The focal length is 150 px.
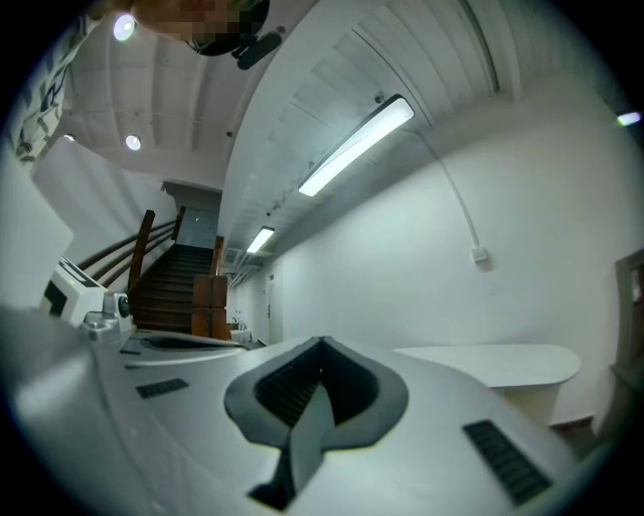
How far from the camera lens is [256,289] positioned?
4.612 meters

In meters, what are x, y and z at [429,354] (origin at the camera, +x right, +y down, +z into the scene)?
(0.663, 0.611, 0.755)

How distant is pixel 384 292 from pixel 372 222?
71.0 centimetres

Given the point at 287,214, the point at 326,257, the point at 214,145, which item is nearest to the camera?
the point at 326,257

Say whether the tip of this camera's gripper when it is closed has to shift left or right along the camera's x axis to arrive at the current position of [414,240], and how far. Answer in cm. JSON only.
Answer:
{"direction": "right", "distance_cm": 74.0}

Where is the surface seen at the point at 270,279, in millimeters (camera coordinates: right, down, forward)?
(-1353, 543, 3633)

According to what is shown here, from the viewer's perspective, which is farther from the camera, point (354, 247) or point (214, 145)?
point (214, 145)

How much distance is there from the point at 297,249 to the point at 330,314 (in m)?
1.358

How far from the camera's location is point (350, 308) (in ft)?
5.137

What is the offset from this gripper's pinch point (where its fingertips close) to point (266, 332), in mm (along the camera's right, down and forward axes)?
(-1493, 1852, 3429)

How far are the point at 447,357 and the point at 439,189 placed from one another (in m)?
1.193

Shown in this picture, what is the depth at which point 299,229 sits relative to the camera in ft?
8.998

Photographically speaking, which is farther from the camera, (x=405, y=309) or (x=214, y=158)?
(x=214, y=158)

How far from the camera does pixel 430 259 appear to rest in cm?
101.7

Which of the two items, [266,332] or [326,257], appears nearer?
[326,257]

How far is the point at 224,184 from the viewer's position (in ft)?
4.522

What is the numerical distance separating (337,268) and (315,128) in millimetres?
1493

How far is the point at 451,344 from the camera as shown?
782 millimetres

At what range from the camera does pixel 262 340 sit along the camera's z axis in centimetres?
376.5

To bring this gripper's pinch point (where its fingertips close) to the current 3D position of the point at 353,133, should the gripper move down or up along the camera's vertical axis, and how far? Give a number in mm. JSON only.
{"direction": "up", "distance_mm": 938}

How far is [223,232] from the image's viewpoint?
93.77 inches

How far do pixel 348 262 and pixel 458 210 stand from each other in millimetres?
1150

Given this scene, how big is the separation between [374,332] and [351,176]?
1785 millimetres

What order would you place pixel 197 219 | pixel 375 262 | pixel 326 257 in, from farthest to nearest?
pixel 197 219
pixel 326 257
pixel 375 262

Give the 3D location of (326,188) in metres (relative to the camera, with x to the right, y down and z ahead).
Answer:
(0.026, -0.938, 1.962)

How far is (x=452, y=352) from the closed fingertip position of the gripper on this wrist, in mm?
1110

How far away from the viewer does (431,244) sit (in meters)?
1.022
